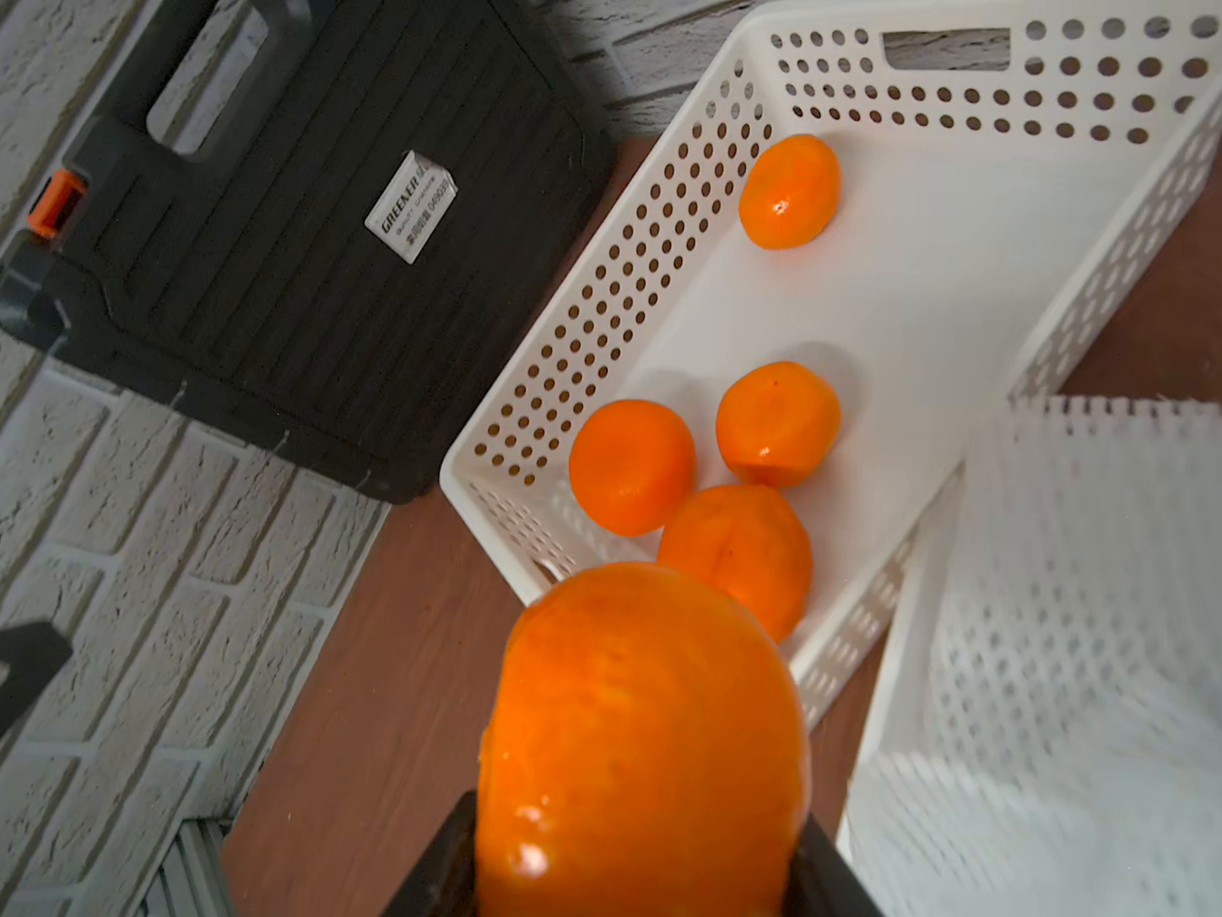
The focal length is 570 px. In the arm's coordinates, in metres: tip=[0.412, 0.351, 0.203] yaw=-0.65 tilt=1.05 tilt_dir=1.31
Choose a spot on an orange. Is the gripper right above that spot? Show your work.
Orange: at (645, 757)
Where the gripper would land: (635, 821)
Error right in the image: about 0.018 m
Error up in the image: about 0.008 m
Image right, in the arm's axes = (cos(yaw), sin(yaw)) = (cos(-0.65), sin(-0.65)) = (0.796, -0.605)
Image up, in the arm's axes = (-sin(yaw), cos(yaw)) = (0.605, 0.796)
Move = error right * image right + error up * image up = 0.018 * (0.796, -0.605) + 0.008 * (0.605, 0.796) = (0.019, -0.005) m
Goal = tip + move = (0.412, 0.351) + (0.019, -0.005) = (0.431, 0.346) m
Distance to move = sqrt(0.019^2 + (-0.005)^2) = 0.01965 m
Lined up (within 0.02 m)? 0.01965 < 0.02, so yes
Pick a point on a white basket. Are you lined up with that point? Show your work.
White basket: at (999, 230)
Where the gripper would land: (635, 821)
Error right in the image: about 0.102 m
Error up in the image: about 0.244 m
Image right, in the arm's axes = (cos(yaw), sin(yaw)) = (cos(-0.65), sin(-0.65)) = (0.796, -0.605)
Image up, in the arm's axes = (-sin(yaw), cos(yaw)) = (0.605, 0.796)
Move = error right * image right + error up * image up = 0.102 * (0.796, -0.605) + 0.244 * (0.605, 0.796) = (0.229, 0.133) m
Goal = tip + move = (0.412, 0.351) + (0.229, 0.133) = (0.641, 0.484) m
Distance to move = sqrt(0.229^2 + 0.133^2) = 0.265 m
Lined up (within 0.02 m)? 0.265 >= 0.02, so no
